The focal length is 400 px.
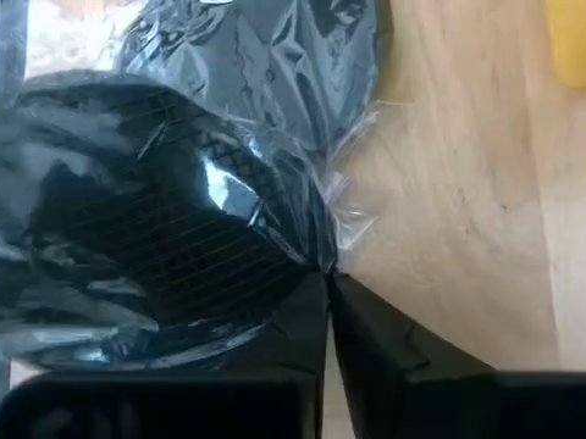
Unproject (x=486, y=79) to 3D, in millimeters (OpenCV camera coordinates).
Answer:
(51, -37, 103)

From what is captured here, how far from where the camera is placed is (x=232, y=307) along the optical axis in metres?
0.111

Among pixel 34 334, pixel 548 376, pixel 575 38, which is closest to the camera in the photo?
pixel 548 376

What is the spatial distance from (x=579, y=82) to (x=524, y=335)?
2.41 inches

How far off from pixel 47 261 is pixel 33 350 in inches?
1.04

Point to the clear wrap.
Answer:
(325, 249)

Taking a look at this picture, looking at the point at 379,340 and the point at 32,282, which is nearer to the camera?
the point at 379,340

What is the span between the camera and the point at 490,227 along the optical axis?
0.099 metres

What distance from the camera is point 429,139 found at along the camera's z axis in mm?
107

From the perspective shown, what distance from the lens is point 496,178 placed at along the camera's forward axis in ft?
0.327

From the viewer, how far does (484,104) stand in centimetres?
10.3

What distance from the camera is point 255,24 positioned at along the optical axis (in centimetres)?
12.0

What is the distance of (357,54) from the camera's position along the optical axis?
11.1 cm

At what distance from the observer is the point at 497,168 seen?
3.93 inches

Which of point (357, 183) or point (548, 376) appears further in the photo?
point (357, 183)

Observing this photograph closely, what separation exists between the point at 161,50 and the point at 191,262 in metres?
0.072

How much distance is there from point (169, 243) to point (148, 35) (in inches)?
2.90

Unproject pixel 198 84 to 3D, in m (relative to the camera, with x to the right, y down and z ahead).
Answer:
(-0.029, -0.042, 0.122)
